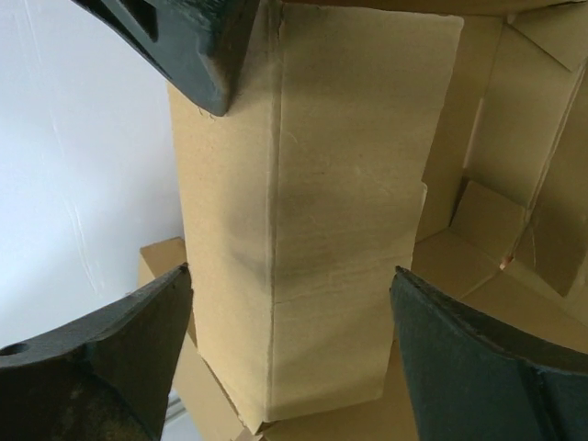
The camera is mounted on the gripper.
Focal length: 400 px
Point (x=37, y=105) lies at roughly 46.0cm from the camera.
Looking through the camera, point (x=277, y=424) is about 19.6cm away.
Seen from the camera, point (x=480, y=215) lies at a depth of 35.0cm.
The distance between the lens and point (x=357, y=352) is 18.4cm.
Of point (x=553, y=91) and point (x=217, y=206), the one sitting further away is point (x=553, y=91).
